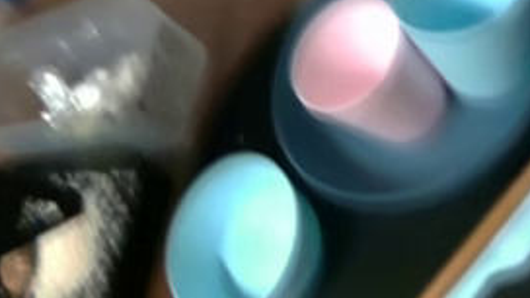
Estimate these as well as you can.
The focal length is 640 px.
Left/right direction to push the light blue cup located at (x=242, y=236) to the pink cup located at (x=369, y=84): right.
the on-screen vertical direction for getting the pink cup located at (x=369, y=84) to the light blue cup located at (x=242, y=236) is down
